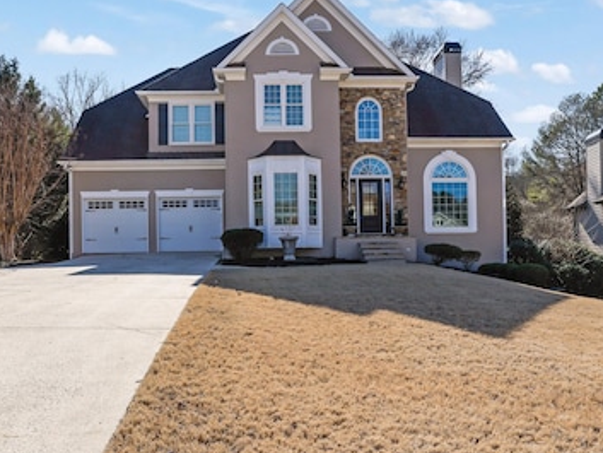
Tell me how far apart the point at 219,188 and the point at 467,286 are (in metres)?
10.7

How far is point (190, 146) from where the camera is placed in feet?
71.6

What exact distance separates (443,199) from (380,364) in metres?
16.1

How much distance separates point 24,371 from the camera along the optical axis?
6394 millimetres

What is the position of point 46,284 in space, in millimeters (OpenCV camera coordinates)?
(-5481, 1243, 13001)

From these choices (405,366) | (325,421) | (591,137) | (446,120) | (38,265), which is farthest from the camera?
(591,137)

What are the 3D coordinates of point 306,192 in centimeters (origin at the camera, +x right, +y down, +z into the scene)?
(15, -111, 1968)

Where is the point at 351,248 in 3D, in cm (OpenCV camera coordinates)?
(159, 70, 1993)

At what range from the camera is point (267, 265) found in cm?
1770

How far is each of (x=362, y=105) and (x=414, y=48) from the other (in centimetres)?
2332

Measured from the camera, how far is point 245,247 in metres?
18.7

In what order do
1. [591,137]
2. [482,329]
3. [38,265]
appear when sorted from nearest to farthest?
[482,329], [38,265], [591,137]

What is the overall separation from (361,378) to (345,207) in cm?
1452

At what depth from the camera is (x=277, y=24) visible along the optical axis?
65.8 feet

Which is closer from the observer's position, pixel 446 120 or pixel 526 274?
pixel 526 274

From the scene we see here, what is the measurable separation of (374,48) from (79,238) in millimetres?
12536

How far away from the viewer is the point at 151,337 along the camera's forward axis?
25.7 ft

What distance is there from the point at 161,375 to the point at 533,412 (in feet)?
12.0

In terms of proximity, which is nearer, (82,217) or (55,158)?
(82,217)

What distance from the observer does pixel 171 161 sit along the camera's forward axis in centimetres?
2124

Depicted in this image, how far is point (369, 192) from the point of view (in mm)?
21360

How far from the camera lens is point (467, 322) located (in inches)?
375

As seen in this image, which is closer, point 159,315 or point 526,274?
point 159,315
